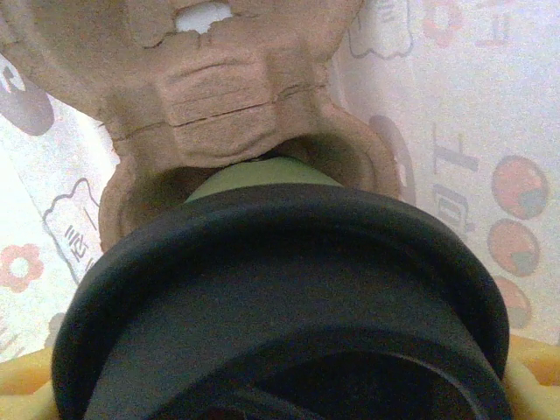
Ranking the spot at pixel (x=157, y=249) and the spot at pixel (x=286, y=117) by distance from the camera, which comes out farther? -> The spot at pixel (x=286, y=117).
Can you see whether the spot at pixel (x=533, y=402) or the spot at pixel (x=361, y=124) is farther from the camera? -> The spot at pixel (x=361, y=124).
Looking at this photo, is the spot at pixel (x=487, y=306) or the spot at pixel (x=109, y=141) farther from where the picture was taken? -> The spot at pixel (x=109, y=141).
How much distance separates the camera from the spot at pixel (x=132, y=270)? -> ~6.2 centimeters.
If I drew a straight line from the spot at pixel (x=533, y=402) to the spot at pixel (x=487, y=306), how long would it be? -> ~1.7 centimeters.
Compute the norm of the vector from the spot at pixel (x=157, y=249) to the spot at pixel (x=109, y=141). -> ~10.2 centimeters.
Roughly how far is the spot at pixel (x=361, y=124) from the spot at pixel (x=286, y=117) in the actual scene? -> ~3.3 centimeters.
